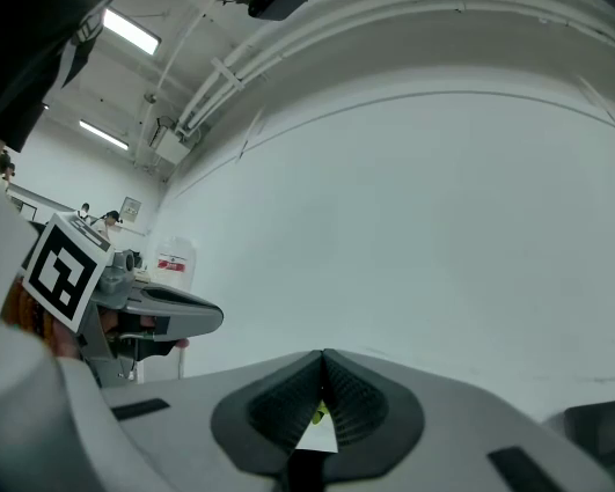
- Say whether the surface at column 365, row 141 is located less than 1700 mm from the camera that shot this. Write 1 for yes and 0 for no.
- 1
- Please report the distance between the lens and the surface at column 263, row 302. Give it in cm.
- 69.8 cm
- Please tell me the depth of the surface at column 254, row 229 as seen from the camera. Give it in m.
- 0.913 m
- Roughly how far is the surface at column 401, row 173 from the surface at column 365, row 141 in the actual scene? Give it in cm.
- 26.3 cm
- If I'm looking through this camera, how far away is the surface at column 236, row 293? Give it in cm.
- 82.4 cm
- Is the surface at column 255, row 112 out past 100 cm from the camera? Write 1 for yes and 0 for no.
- 1
